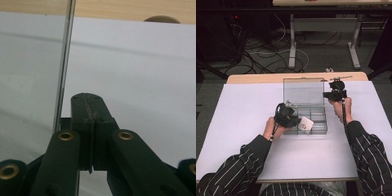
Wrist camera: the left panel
<question>What's the z-distance of the spot at (60, 158) from the camera?</question>
<answer>about 59 mm</answer>
<question>Compute the norm of the vector from the spot at (121, 13) to the spot at (194, 15).</question>
<answer>about 88 mm</answer>
<question>Estimate the distance between the camera and the spot at (63, 42).</question>
<answer>about 212 mm</answer>
